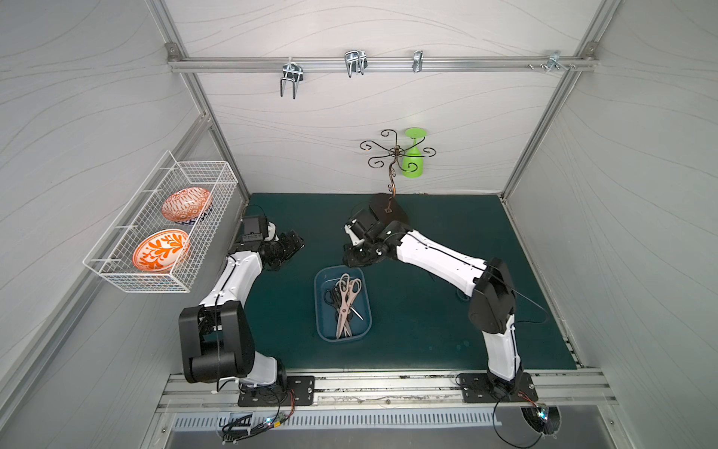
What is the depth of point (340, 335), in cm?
82.6
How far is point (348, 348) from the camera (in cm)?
82.6
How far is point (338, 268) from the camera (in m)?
0.923
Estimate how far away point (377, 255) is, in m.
0.639
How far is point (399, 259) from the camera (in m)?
0.625
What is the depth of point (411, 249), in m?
0.581
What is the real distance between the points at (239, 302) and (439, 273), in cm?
37.7
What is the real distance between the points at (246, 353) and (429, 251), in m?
0.385
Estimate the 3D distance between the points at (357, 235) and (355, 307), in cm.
31.9
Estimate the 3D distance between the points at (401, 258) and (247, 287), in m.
0.327
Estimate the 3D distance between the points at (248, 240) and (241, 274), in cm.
17.2
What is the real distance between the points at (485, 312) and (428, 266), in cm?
13.5
